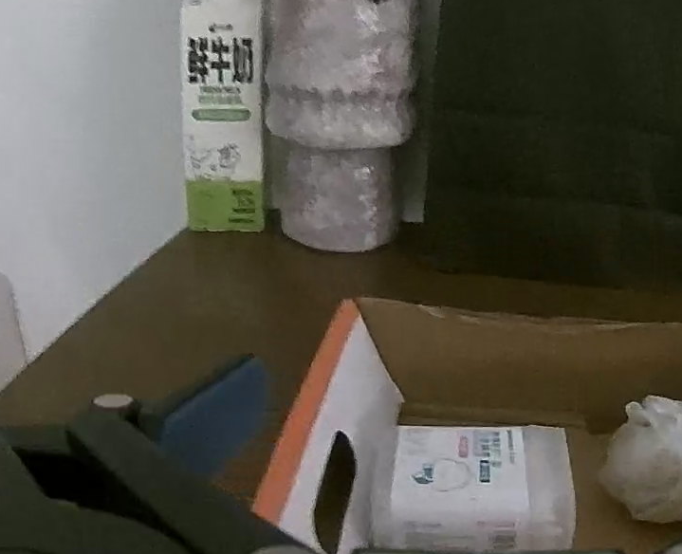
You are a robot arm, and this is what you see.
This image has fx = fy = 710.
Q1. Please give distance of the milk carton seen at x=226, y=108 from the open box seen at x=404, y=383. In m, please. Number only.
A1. 0.318

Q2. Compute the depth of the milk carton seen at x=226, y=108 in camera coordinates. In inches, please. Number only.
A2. 23.5

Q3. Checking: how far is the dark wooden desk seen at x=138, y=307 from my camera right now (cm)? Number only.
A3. 51.6

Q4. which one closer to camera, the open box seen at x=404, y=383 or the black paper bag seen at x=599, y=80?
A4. open box

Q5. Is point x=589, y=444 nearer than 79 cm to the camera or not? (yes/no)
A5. Yes

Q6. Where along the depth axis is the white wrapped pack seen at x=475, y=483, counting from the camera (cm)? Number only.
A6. 28.3

